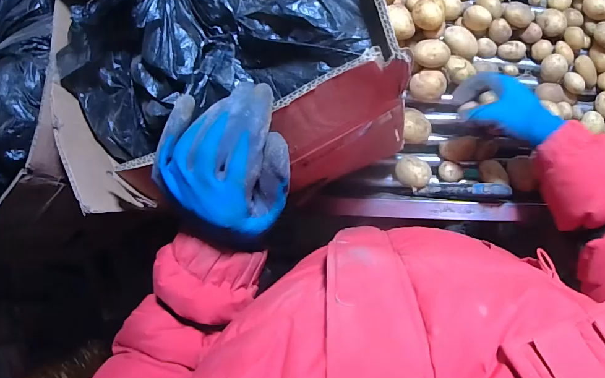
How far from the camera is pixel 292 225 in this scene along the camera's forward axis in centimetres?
64.8

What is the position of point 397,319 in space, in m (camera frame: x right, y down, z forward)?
(0.049, 0.071, 0.191)

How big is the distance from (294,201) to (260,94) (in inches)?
9.72

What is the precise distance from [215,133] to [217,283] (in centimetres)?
12.8

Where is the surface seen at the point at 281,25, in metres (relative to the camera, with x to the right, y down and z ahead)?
(-0.021, -0.135, 0.297)

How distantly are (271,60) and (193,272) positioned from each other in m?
0.188

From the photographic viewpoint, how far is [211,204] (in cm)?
26.6

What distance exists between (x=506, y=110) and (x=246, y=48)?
0.286 meters

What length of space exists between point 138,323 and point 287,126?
0.226 metres

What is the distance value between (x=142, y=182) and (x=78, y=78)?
0.156m

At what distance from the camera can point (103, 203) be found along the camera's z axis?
32.5 centimetres

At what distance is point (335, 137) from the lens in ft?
1.035

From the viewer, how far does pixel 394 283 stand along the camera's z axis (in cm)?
22.3

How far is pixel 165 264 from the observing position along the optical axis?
1.040ft

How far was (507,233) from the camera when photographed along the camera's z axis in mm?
1140

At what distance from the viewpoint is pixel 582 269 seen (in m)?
0.310

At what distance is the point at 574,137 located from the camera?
12.33 inches

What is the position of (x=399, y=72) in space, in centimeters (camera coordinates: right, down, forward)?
(7.2, -8.9, 27.2)
